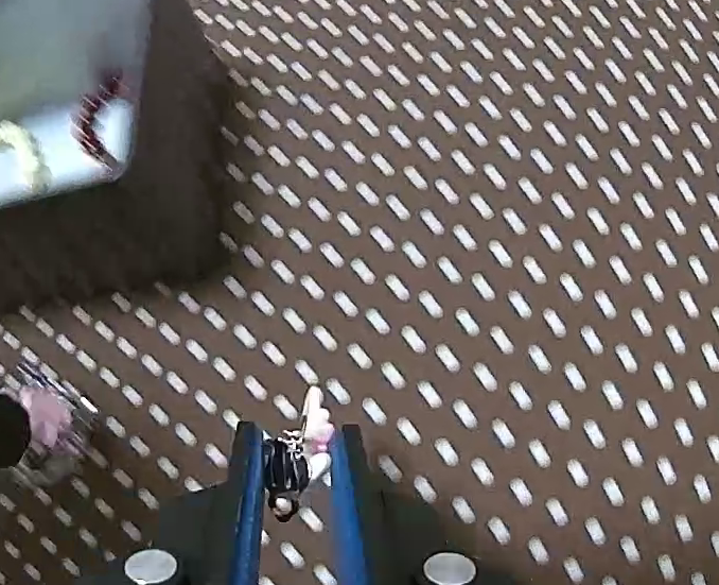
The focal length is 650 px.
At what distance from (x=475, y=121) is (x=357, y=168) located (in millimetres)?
44

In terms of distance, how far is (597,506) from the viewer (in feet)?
0.54

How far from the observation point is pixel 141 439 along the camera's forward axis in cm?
19.7

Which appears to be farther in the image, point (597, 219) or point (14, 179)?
point (14, 179)

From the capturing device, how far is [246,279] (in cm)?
21.0

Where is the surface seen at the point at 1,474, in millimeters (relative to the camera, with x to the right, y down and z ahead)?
(-126, 66, 202)

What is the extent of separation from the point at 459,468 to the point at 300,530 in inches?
1.92

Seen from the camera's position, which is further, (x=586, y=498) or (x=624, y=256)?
(x=624, y=256)

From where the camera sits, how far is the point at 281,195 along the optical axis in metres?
0.22

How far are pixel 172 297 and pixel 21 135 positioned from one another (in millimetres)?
114

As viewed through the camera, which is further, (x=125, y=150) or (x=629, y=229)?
(x=629, y=229)

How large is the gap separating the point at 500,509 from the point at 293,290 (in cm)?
9.2

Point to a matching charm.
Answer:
(301,450)

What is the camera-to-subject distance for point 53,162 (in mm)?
245

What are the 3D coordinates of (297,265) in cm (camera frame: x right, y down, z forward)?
(-2.0, -0.9, 20.9)

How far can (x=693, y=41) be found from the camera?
210 mm

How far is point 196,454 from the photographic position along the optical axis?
0.19 m

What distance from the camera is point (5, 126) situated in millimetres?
256
